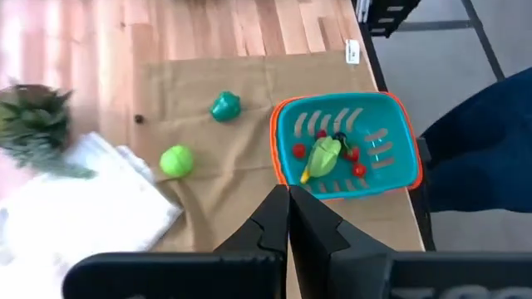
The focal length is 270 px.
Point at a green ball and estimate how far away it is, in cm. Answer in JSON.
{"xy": [176, 163], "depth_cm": 42.4}
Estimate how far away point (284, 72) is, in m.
0.544
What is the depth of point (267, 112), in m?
0.508
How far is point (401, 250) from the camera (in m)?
0.481
